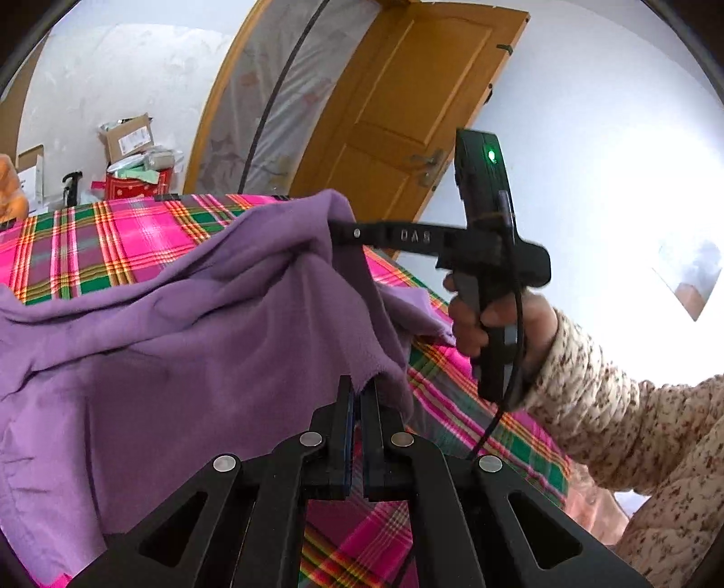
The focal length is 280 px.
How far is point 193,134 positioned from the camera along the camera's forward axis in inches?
35.84

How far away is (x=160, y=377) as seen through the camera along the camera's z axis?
0.150 m

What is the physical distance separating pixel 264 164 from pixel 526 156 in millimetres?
1522

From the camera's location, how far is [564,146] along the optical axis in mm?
829

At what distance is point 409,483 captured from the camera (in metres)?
0.062

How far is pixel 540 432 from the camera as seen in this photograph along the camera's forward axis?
30.9 centimetres

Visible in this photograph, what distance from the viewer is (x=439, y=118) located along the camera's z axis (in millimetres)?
988

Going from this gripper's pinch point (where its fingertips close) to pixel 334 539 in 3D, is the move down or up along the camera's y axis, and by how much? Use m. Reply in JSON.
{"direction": "down", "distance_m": 0.112}

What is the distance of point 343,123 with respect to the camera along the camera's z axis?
1387 millimetres

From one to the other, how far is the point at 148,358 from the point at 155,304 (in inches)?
1.64

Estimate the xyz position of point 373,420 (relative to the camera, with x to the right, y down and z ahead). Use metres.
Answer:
(0.004, 0.037, 0.088)

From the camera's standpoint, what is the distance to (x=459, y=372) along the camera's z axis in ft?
1.123

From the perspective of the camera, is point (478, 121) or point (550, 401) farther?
point (478, 121)

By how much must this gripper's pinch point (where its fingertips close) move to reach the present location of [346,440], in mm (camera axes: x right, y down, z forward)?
(-4, 4, -53)

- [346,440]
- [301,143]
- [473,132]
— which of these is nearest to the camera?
[346,440]

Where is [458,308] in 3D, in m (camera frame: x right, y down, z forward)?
(0.077, -0.002, 0.212)

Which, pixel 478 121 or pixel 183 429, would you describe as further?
pixel 478 121

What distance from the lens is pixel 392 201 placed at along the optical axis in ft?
4.068

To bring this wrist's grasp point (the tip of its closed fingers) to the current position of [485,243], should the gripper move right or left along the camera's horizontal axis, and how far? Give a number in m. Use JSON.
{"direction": "right", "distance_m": 0.075}

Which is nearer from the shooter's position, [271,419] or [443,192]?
[271,419]

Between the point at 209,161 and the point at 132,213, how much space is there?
1.319 metres

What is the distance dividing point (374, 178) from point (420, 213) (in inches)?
12.87

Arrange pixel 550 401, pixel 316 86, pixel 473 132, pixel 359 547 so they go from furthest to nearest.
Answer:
pixel 316 86 > pixel 550 401 > pixel 473 132 > pixel 359 547

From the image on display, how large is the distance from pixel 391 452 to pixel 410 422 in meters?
0.185

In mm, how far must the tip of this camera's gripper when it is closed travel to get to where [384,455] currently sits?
57

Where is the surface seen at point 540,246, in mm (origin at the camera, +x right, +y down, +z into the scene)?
(119, -43, 154)

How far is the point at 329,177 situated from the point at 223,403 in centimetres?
161.6
